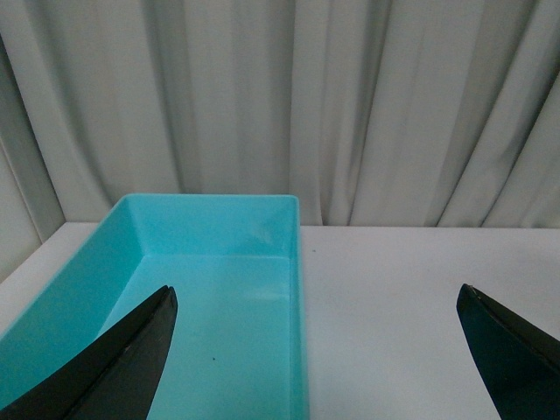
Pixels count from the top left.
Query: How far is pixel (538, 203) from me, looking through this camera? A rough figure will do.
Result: 58 centimetres
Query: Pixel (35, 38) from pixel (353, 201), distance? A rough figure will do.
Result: 50 centimetres
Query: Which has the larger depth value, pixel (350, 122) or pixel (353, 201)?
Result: Pixel (353, 201)
